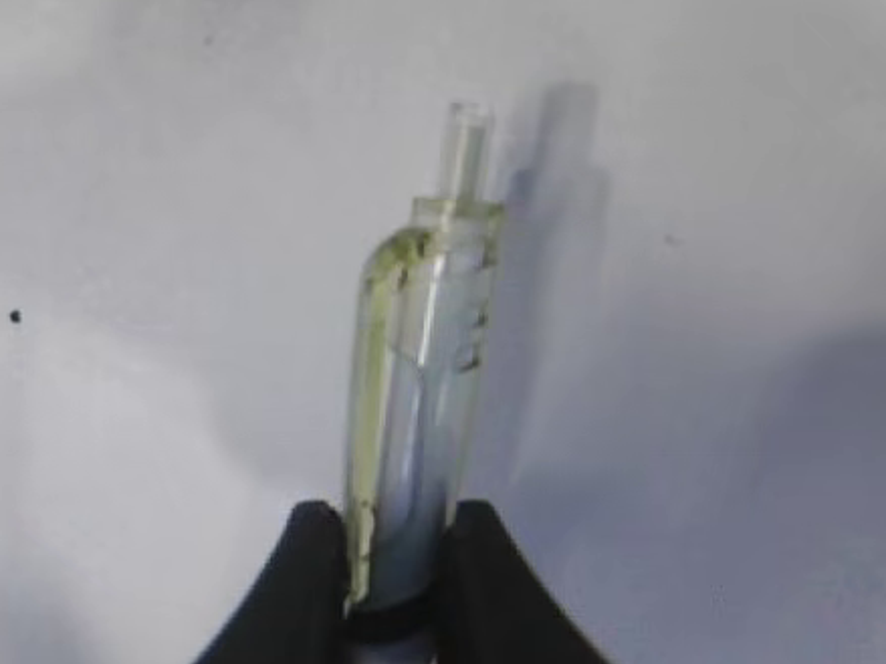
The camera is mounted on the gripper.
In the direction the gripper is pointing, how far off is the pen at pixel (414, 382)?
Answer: 0.9 cm
